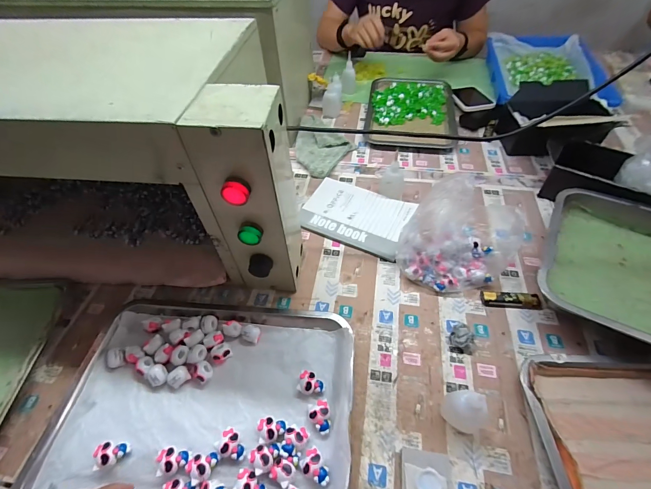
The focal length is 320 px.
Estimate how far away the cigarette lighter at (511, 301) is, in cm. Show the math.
Edges: (480, 298), (541, 302)
Actual size ≈ 9.2 cm
Apparent size = √((541 - 480)² + (302 - 298)²) = 61 px
Depth = focal length · actual size / apparent size = 320 · 9.2 / 61 = 48.3 cm
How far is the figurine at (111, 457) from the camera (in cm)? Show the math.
Edges: (93, 458), (130, 447)
Actual size ≈ 4.4 cm
Apparent size = √((130 - 93)² + (458 - 447)²) = 39 px
Depth = focal length · actual size / apparent size = 320 · 4.4 / 39 = 36.1 cm
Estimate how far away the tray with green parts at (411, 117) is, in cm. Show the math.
Edges: (363, 125), (457, 126)
Actual size ≈ 23.9 cm
Apparent size = √((457 - 363)² + (126 - 125)²) = 94 px
Depth = focal length · actual size / apparent size = 320 · 23.9 / 94 = 81.4 cm
